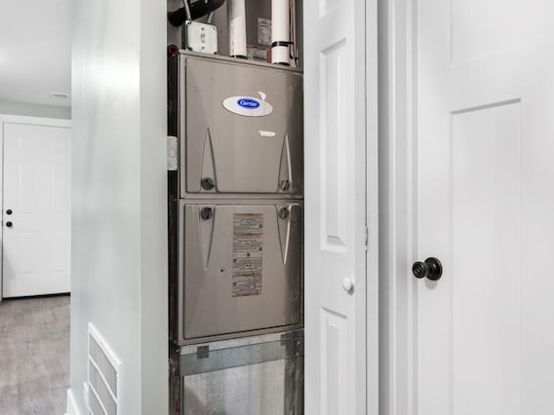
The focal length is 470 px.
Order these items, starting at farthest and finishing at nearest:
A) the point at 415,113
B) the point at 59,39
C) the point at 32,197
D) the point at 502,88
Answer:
the point at 32,197 → the point at 59,39 → the point at 415,113 → the point at 502,88

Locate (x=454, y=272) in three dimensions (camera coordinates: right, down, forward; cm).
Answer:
(42, 15, 114)

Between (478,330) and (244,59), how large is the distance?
1186 millimetres

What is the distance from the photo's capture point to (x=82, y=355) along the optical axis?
241 centimetres

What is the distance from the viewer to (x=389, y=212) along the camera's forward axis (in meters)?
1.26

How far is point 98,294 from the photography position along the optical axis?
201cm

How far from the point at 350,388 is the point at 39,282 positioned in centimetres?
584

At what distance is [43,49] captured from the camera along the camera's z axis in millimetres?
4057

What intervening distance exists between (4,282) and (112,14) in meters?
5.27

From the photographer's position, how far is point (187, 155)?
1.61 metres

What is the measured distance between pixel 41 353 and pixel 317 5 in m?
3.64

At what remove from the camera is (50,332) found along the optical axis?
4.45 metres

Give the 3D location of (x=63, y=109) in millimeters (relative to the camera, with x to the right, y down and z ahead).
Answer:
(-2915, -1341, 6429)

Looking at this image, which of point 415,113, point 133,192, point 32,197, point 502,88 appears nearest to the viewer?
point 502,88

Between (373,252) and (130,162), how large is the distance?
844mm

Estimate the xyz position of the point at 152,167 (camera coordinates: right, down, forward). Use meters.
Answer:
(-0.39, -0.13, 1.49)

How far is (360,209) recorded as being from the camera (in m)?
1.26

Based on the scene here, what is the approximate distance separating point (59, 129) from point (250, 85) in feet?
17.7

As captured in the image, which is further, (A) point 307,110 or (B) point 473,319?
(A) point 307,110

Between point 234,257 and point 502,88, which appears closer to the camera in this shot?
point 502,88

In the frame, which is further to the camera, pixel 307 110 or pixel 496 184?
pixel 307 110

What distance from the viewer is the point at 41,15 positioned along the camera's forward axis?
11.0 ft

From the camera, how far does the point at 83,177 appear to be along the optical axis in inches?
92.3
